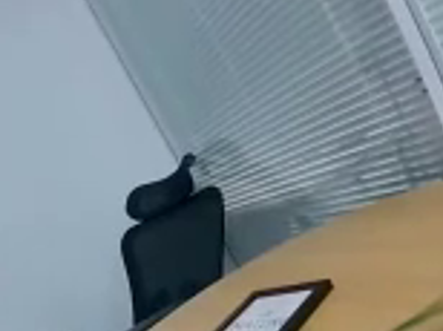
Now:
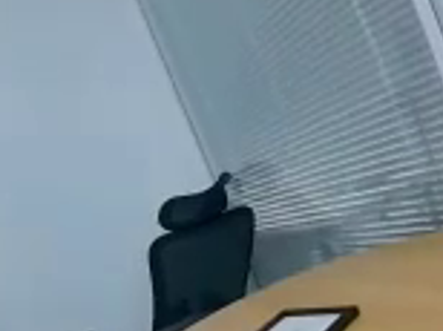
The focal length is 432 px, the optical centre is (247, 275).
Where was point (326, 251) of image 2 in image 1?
[303, 223]
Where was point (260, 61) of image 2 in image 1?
[209, 33]
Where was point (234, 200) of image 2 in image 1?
[200, 181]
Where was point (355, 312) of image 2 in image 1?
[327, 286]
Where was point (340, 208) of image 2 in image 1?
[310, 177]
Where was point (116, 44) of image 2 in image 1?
[62, 35]
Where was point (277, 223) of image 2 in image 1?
[247, 200]
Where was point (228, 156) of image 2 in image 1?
[190, 137]
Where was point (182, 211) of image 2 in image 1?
[150, 199]
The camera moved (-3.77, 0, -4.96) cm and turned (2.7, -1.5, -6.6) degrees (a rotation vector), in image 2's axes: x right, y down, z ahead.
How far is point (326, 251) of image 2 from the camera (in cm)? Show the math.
In image 1: (303, 223)
Lens distortion: small
Without the rotation = (303, 223) rotated by (-2.7, 1.5, 6.6) degrees = (319, 251)
Parallax in x = 319 - 326 = -7 px, too small to triangulate
Estimated depth ≈ 132.0 cm
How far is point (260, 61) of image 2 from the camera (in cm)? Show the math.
In image 1: (209, 33)
Lens distortion: too large to triangulate
Estimated depth ≈ 116.0 cm
